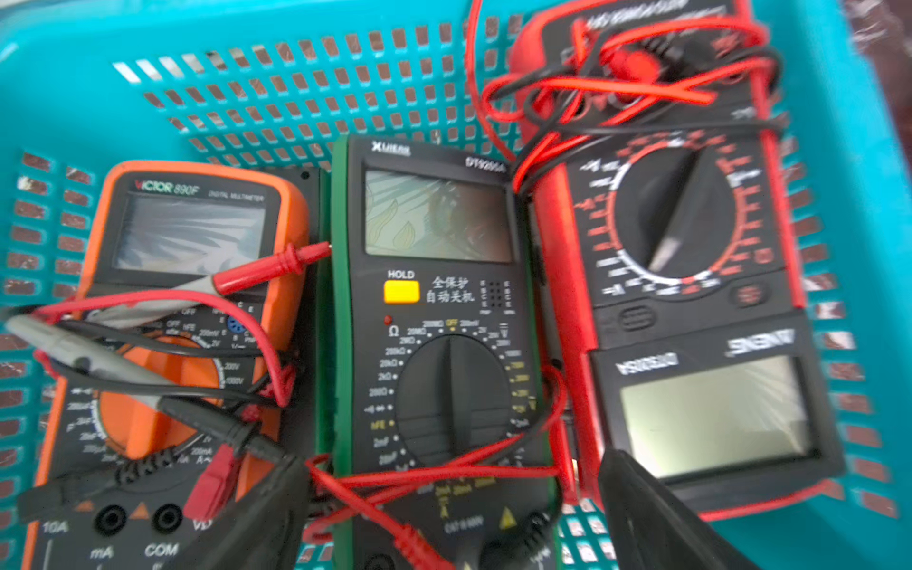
[request] Is the basket at pixel (305, 89) closer to the image's right edge than to its left edge?
A. no
B. yes
[reply] A
[request] To keep a napkin apart from the basket at pixel (305, 89), which side of the photo, right or left, should it be placed on?
A. right
B. left
[reply] A
